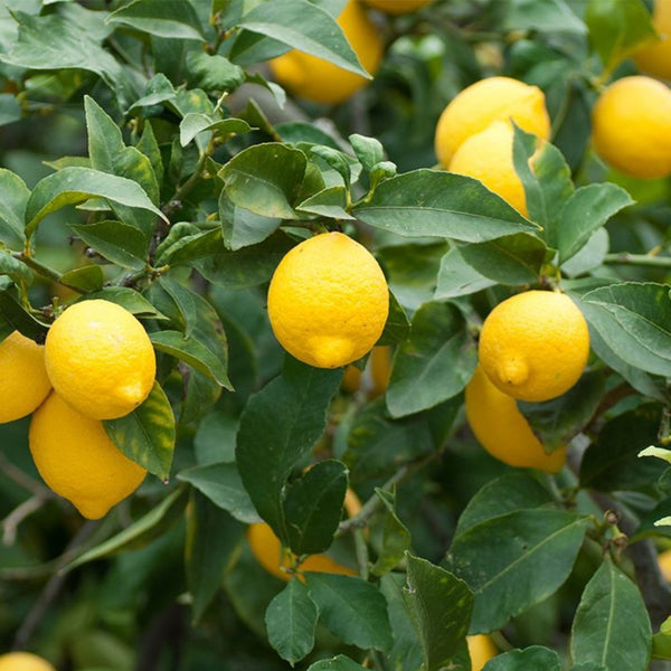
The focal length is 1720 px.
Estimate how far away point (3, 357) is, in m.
0.91
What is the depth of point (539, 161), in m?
1.06
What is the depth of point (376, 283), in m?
0.90
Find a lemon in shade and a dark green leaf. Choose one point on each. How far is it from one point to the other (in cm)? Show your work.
Lemon in shade: pixel (328, 301), depth ≈ 89.1 cm
Dark green leaf: pixel (437, 611), depth ≈ 94.3 cm
Offset in the image plane ≈ 17.9 cm
Depth offset = 94.3 − 89.1 = 5.2 cm
Straight-line distance = √(offset in the image plane² + depth offset²) = √(17.9² + 5.2²) = 18.6 cm
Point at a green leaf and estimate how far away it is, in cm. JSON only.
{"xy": [440, 209], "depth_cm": 92.6}
